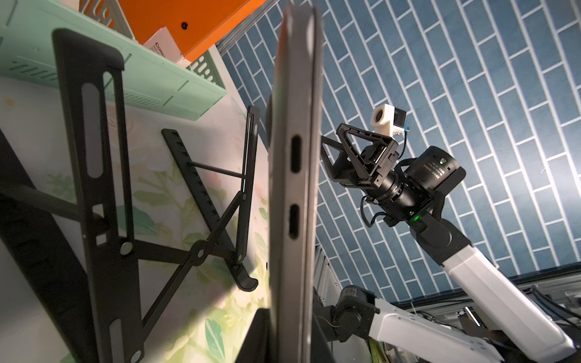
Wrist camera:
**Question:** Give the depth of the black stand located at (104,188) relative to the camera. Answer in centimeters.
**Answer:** about 11 centimeters

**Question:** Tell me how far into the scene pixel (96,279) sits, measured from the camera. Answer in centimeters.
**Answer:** about 12 centimeters

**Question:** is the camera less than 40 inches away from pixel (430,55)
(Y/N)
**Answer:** Y

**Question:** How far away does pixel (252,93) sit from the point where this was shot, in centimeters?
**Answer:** about 68 centimeters

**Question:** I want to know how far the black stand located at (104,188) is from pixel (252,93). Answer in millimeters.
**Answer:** about 647 millimeters

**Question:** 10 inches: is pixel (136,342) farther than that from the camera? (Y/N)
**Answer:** N

